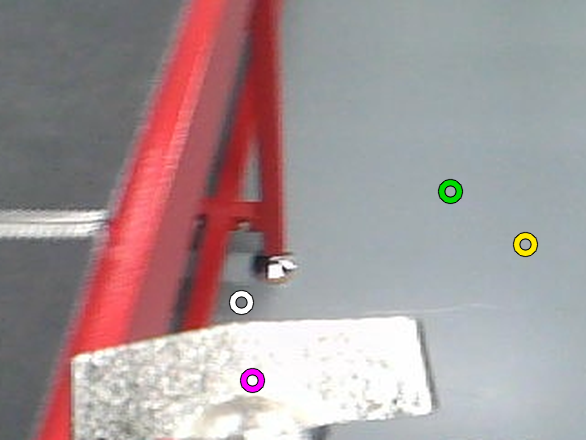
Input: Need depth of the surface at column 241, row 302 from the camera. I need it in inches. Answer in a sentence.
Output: I'd estimate 60.6 in.
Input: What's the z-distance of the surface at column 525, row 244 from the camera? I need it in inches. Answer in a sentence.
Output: The camera is 63.1 in from the surface at column 525, row 244.
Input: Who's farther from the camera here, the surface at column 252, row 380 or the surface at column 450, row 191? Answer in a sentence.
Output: The surface at column 450, row 191 is further away.
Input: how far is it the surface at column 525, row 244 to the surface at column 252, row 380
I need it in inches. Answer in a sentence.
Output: The distance is about 60.6 in.
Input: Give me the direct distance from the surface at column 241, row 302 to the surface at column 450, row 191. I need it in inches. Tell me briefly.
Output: About 18.2 in.
